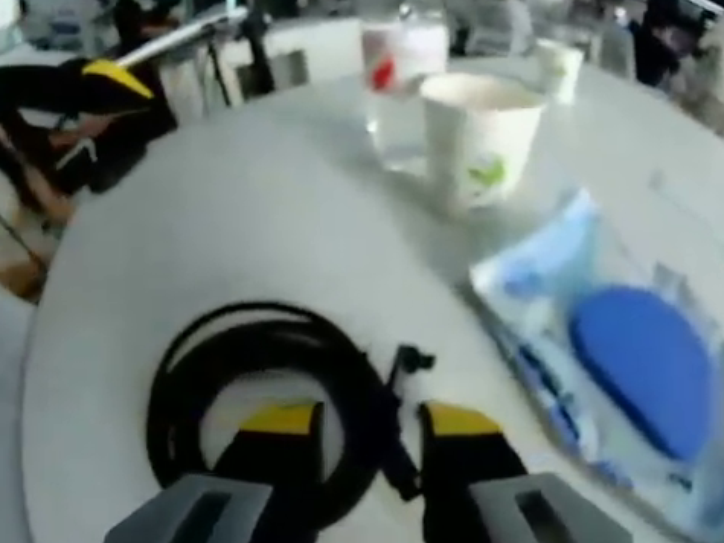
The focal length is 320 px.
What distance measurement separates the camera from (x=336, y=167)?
0.839 ft

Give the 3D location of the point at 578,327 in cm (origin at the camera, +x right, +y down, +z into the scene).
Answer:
(10.2, 2.7, 12.7)

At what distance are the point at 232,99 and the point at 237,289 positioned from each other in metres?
1.618

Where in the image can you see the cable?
(191, 360)

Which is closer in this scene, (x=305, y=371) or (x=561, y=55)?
(x=305, y=371)

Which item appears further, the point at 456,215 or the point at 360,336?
the point at 456,215

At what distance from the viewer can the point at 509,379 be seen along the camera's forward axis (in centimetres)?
12.7

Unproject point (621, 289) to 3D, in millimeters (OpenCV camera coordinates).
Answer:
(139, 11, 133)

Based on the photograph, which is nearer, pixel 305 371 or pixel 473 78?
pixel 305 371

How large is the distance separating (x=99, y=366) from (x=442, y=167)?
0.241 m

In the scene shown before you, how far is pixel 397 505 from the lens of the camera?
99 mm

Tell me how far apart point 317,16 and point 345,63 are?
3042mm

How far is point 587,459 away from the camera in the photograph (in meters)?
0.090

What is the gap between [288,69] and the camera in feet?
5.301

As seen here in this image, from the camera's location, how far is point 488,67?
0.478m

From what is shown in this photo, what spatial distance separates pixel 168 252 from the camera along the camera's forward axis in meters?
0.207

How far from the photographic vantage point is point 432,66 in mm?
179

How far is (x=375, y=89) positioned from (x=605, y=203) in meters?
0.198
